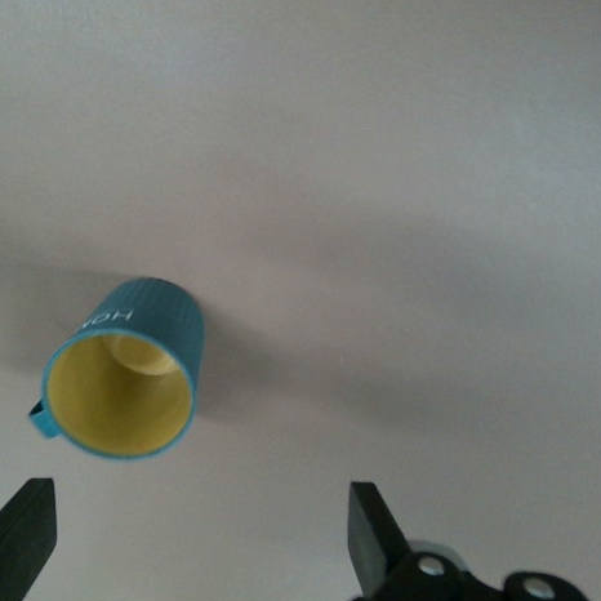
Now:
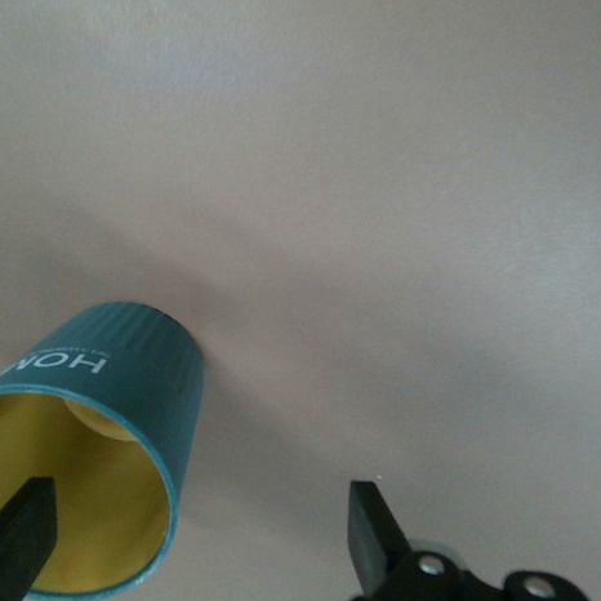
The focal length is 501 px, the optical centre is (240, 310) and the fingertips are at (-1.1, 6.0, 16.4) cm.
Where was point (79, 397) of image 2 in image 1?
[122, 331]
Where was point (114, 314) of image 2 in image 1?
[132, 286]
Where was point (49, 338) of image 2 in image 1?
[95, 310]
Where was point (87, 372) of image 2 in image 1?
[123, 320]
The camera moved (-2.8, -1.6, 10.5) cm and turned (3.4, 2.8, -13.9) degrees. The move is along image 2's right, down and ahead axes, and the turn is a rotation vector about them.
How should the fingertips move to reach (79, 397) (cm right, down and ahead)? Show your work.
In image 1: (122, 331)
Lens distortion: small
Corrected for the turn = (122, 331) rotated by (-3.4, -2.8, 13.9) degrees = (90, 329)
Parallax in y = 329 - 397 = -68 px
Pixels from centre = 329 - 310 = 19 px
Depth = (focal length · move down - pixels from centre · move ahead) / parallax = (501 · (-1.6) - 19 · 10.5) / (-68) = (-801.6 - 199.5) / (-68) = -1001.1 / (-68) = 14.7 cm
Right of the camera = (x - centre x) · depth / focal length = (79 - 240) · 14.7 / 501 = -4.7 cm
Down from the camera = (y - centre y) · depth / focal length = (397 - 310) · 14.7 / 501 = 2.6 cm
From the fingertips = (right, down, depth) - fingertips = (-4.7, 2.6, 14.7) - (-1.1, 6.0, 16.4) = (-3.6, -3.4, -1.7) cm
Between the fingers? no
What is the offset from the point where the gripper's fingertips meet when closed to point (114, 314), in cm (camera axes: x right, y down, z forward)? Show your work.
In image 1: (132, 286)
Lens distortion: small
Corrected for the turn = (132, 286) rotated by (-3.4, -2.8, 13.9) degrees = (112, 287)
Parallax in y = 287 - 314 = -27 px
Pixels from centre = 287 - 310 = -23 px
Depth = (focal length · move down - pixels from centre · move ahead) / parallax = (501 · (-1.6) - (-23) · 10.5) / (-27) = (-801.6 - (-241.5)) / (-27) = -560.1 / (-27) = 20.7 cm
Right of the camera = (x - centre x) · depth / focal length = (114 - 240) · 20.7 / 501 = -5.2 cm
Down from the camera = (y - centre y) · depth / focal length = (314 - 310) · 20.7 / 501 = 0.2 cm
From the fingertips = (right, down, depth) - fingertips = (-5.2, 0.2, 20.7) - (-1.1, 6.0, 16.4) = (-4.1, -5.8, 4.3) cm
Between the fingers? no
